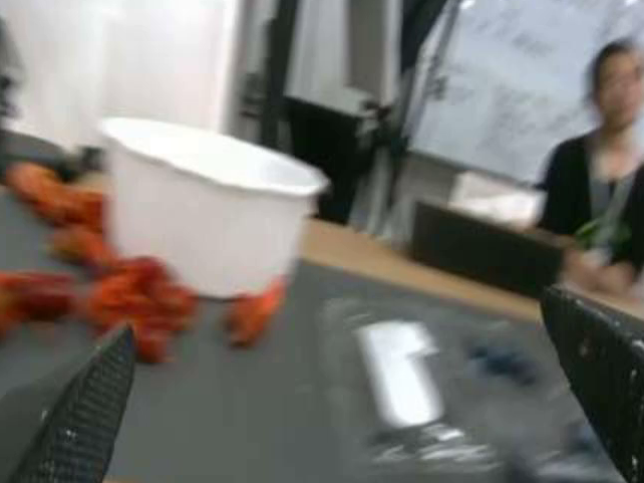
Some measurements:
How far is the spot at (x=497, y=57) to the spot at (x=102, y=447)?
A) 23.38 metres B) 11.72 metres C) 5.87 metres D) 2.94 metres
D) 2.94 metres
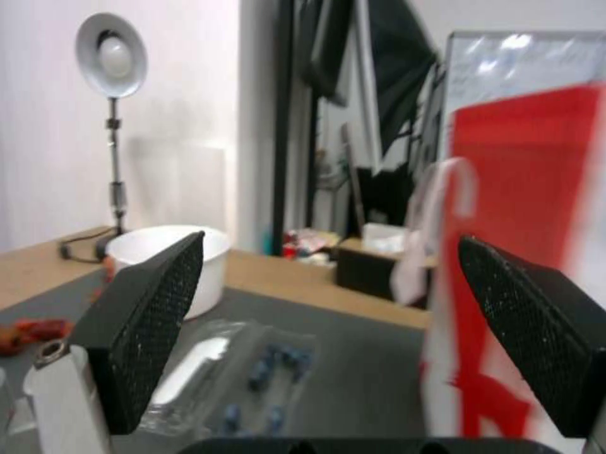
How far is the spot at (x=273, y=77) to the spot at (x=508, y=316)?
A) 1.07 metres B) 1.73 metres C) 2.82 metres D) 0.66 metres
A) 1.07 metres
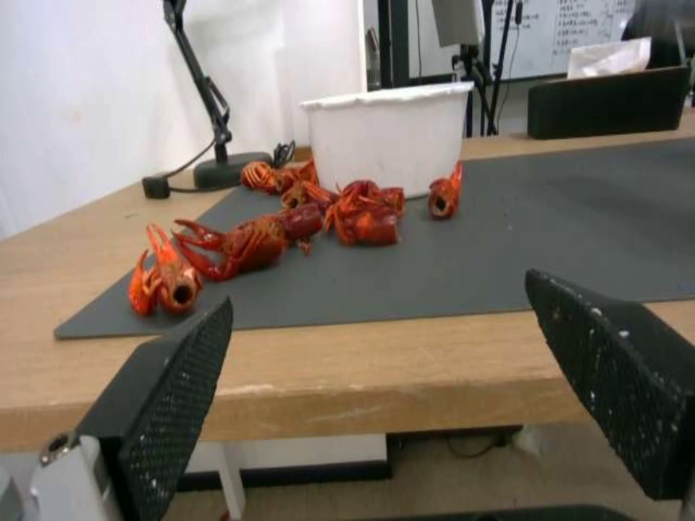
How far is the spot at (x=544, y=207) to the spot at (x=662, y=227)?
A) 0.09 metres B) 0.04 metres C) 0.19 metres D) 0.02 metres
A) 0.09 metres
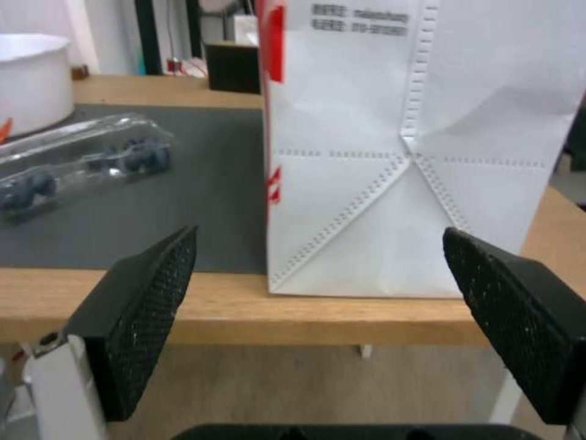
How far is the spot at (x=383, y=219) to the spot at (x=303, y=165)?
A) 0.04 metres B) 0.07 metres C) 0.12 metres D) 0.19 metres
B) 0.07 metres
